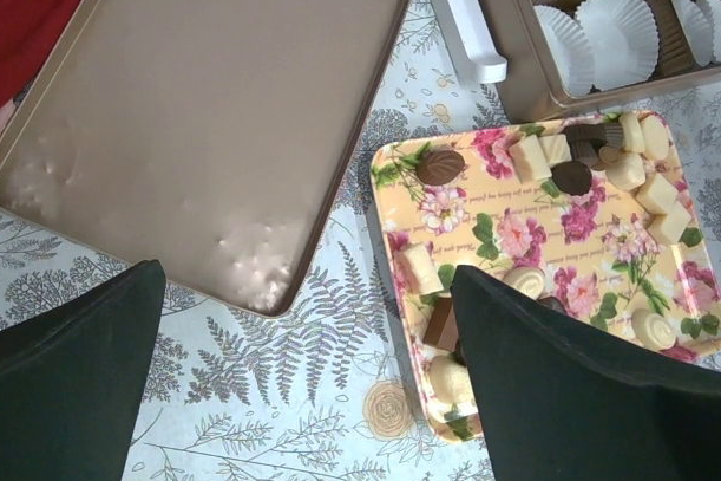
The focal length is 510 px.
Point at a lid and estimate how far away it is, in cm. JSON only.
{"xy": [205, 110], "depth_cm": 35.0}
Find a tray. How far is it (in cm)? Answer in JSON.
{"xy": [512, 240], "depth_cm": 39.4}
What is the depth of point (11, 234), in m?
0.30
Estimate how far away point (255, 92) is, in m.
0.36
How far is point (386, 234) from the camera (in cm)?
35.3
